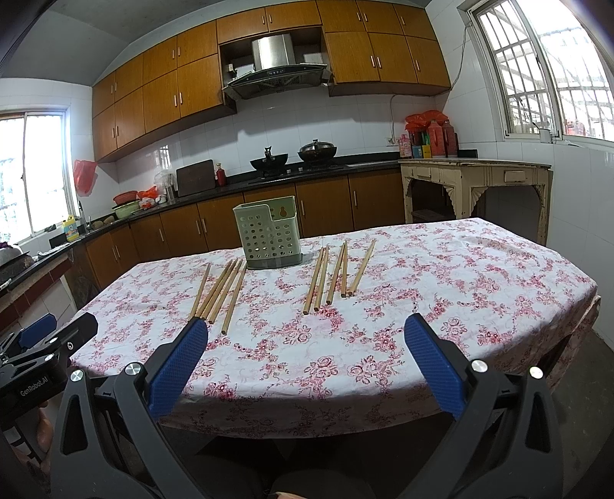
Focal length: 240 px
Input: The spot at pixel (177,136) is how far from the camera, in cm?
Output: 198 centimetres
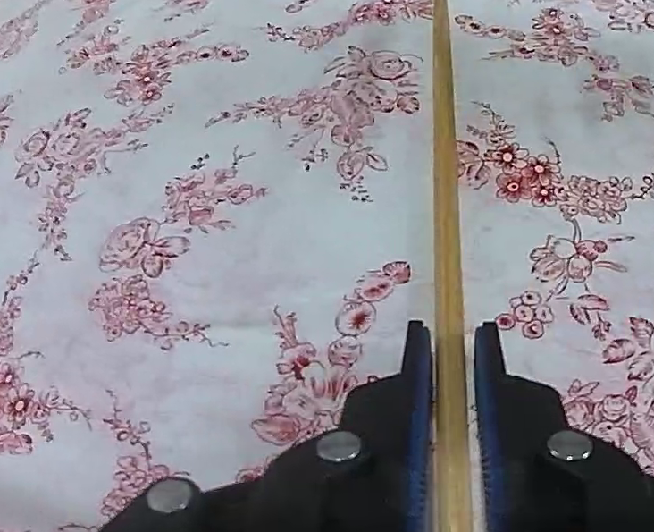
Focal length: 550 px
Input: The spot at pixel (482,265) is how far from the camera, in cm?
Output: 14 centimetres
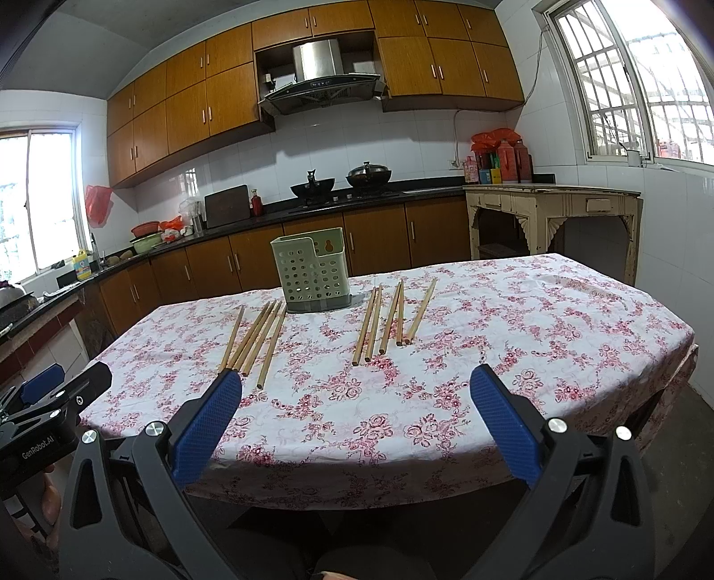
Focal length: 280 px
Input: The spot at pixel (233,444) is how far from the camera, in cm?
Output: 23 centimetres
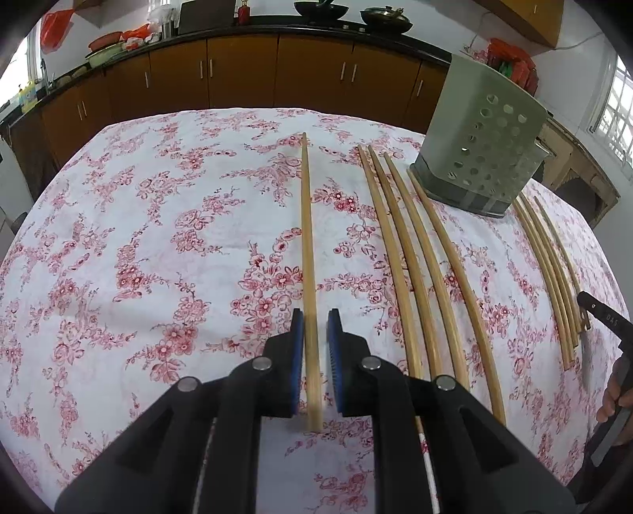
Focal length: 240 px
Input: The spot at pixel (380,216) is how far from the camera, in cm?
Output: 19 centimetres
